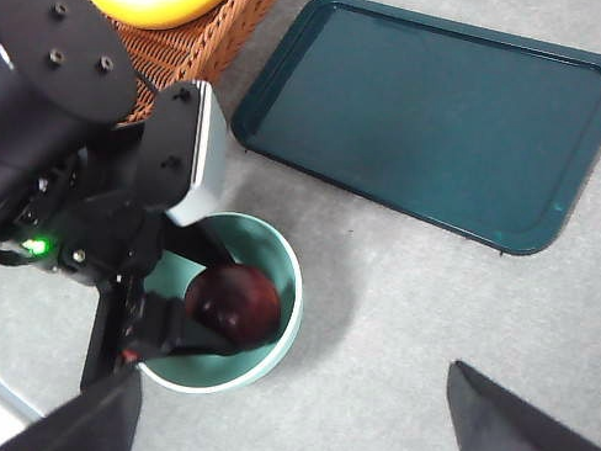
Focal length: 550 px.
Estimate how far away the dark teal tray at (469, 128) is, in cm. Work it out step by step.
Real size ≈ 26.6 cm
Edge pixels: (279, 46), (590, 167)
Apparent size = √((590 - 279)² + (167 - 46)²) = 334 px
Distance = focal length × real size / apparent size = 550 × 26.6 / 334 = 43.8 cm
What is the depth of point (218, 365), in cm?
36.1
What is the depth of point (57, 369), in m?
0.427
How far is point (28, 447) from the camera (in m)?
0.086
